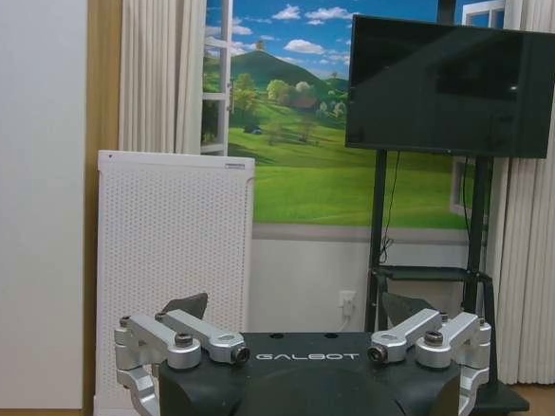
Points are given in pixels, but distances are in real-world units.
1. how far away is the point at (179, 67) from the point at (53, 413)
1.52 metres
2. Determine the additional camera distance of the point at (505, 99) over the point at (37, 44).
0.36 metres
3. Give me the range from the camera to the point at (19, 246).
1.36 metres
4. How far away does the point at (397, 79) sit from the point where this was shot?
1.63 metres
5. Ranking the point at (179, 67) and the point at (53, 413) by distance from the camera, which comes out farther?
the point at (179, 67)
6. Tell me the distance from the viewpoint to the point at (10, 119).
1.33 metres
